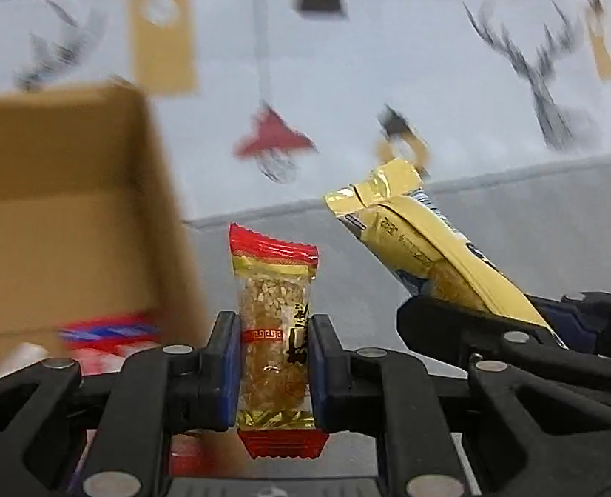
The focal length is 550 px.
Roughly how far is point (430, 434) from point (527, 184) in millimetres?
562

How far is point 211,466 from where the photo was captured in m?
0.282

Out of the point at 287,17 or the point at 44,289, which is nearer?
the point at 44,289

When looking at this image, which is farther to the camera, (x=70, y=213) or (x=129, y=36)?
(x=129, y=36)

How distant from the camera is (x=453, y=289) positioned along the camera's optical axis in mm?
188

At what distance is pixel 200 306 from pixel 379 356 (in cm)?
17.5

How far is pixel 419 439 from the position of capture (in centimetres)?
7.5

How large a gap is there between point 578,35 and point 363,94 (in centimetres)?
36.2

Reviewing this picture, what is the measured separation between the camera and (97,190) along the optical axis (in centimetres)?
43.5

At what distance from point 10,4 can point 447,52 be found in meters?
0.473

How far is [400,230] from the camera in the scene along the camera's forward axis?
0.661 ft

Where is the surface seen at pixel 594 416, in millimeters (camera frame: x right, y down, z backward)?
(47, 28, -78)

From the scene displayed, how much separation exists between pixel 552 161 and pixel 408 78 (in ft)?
0.679

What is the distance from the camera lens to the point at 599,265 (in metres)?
0.516

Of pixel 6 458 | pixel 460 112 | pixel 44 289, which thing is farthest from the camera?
pixel 460 112

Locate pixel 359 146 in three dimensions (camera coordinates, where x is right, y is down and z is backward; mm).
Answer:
(55, -103, -551)

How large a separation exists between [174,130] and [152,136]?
14.1cm

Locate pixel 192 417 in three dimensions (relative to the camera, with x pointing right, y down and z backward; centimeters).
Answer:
(-2.1, 3.3, -10.2)

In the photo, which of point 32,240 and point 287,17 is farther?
point 287,17

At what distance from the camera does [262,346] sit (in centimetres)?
15.1

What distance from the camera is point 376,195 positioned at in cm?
21.2

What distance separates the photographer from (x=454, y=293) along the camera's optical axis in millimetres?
188

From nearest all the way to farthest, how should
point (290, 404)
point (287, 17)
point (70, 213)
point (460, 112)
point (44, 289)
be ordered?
point (290, 404) < point (44, 289) < point (70, 213) < point (287, 17) < point (460, 112)
